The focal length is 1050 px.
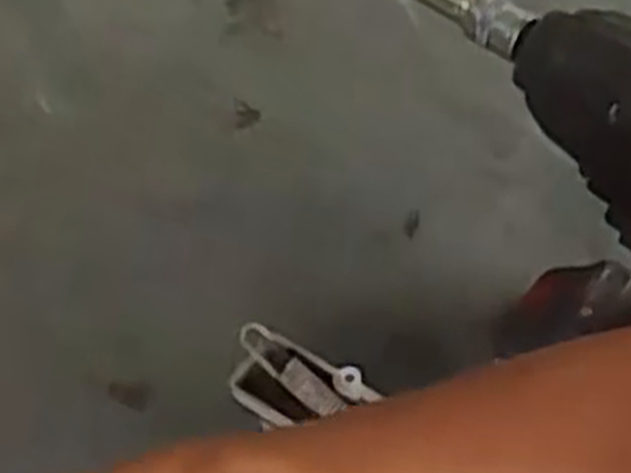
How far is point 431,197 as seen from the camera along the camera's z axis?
0.69 metres

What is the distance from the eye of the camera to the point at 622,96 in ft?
1.25

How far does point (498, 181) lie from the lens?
27.25 inches

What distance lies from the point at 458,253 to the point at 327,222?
0.09 m

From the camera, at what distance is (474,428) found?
10.06 inches

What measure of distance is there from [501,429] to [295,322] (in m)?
0.39

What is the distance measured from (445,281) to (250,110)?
18.2cm

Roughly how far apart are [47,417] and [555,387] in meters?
0.42

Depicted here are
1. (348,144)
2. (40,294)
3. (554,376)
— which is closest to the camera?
(554,376)

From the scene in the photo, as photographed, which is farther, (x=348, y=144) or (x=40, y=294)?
(x=348, y=144)

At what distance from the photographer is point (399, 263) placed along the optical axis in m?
0.67

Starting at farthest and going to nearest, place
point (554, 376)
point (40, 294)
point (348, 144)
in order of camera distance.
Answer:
point (348, 144) → point (40, 294) → point (554, 376)

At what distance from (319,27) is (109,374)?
0.983 feet

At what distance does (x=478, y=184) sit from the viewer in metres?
0.69

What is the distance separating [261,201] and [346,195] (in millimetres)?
57

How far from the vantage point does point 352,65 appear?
73.7 centimetres

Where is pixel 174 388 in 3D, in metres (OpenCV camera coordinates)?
(-0.078, 0.086, 0.611)

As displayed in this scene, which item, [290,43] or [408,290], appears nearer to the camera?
[408,290]

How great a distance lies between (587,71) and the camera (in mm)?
391

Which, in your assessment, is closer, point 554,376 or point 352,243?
point 554,376

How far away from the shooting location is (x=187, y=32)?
0.75m

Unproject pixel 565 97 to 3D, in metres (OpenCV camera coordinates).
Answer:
(0.097, -0.054, 0.401)

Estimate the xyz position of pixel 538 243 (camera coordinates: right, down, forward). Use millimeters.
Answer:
(142, 5, 659)
